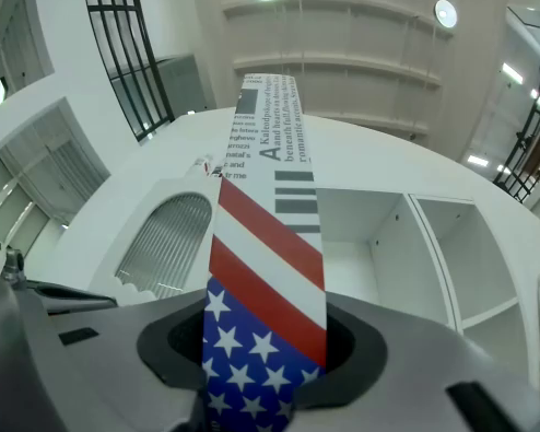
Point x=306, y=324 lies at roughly 6.9 cm from the camera.
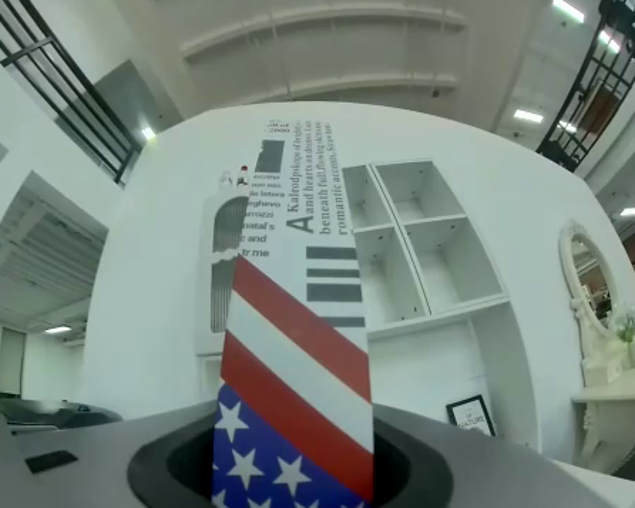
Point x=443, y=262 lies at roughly 90.4 cm from the camera.
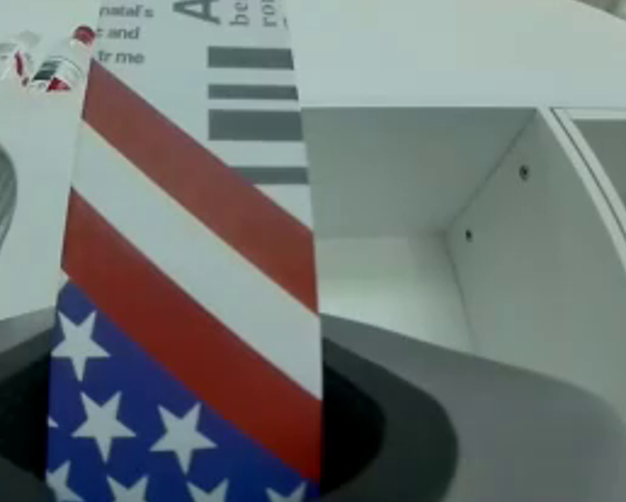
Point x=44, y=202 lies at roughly 20.7 cm from the camera.
